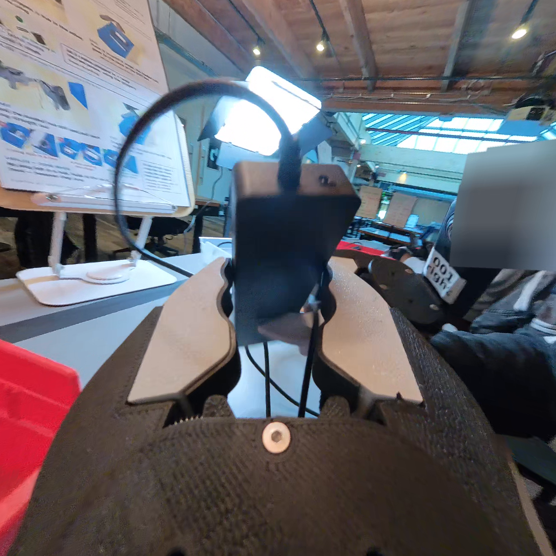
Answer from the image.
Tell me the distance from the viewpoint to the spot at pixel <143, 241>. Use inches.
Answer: 20.4 inches
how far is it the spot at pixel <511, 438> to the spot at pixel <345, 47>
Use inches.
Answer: 214.5 inches
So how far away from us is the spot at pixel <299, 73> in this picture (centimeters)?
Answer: 433.1 centimeters
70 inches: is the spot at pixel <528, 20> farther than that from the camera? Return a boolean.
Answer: true
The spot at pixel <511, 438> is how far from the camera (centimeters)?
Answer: 37.1 centimeters
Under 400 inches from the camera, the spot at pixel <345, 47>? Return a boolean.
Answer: true
